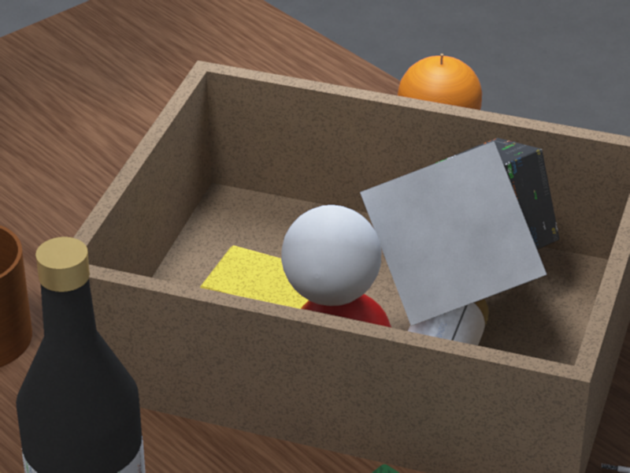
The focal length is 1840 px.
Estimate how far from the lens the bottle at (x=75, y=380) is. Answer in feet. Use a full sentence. The scene depth at the bottle at (x=75, y=380) is 3.6 feet.
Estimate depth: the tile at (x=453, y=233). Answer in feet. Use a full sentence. The distance from the camera to the tile at (x=453, y=233) is 4.5 feet.
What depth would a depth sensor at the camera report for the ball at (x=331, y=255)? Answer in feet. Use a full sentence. From where the picture was taken, the ball at (x=331, y=255) is about 4.4 feet away.
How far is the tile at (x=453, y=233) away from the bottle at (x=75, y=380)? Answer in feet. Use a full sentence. The tile at (x=453, y=233) and the bottle at (x=75, y=380) sit about 1.2 feet from each other.
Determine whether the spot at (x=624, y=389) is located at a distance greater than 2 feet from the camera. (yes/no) yes
